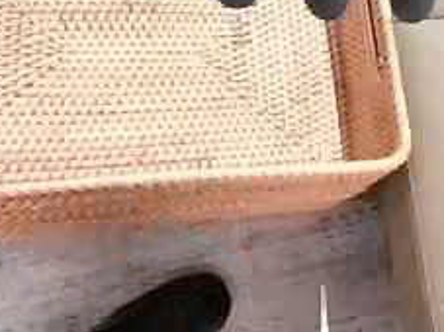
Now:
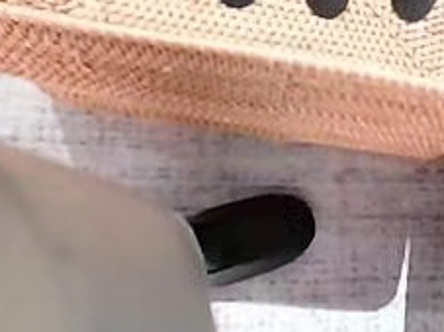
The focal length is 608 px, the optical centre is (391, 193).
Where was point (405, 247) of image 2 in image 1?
[321, 294]
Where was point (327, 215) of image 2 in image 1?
[241, 283]
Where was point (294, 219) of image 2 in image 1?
[210, 296]
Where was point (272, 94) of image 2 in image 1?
[148, 202]
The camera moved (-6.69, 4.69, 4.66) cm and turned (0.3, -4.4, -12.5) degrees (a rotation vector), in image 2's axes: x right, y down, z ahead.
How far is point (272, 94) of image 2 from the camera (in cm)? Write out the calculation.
In image 1: (148, 202)
Lens distortion: small
Without the rotation = (148, 202) rotated by (-0.3, 4.4, 12.5) degrees = (204, 158)
Shift in x = 204 - 272 = -68 px
Pixels from centre = 204 - 391 = -187 px
Depth = (focal length * move right - pixels from centre * move ahead) / shift = (608 * (-6.69) - (-187) * 4.66) / (-68) = (-4067.52 - (-871.42)) / (-68) = -3196.1 / (-68) = 47.0 cm
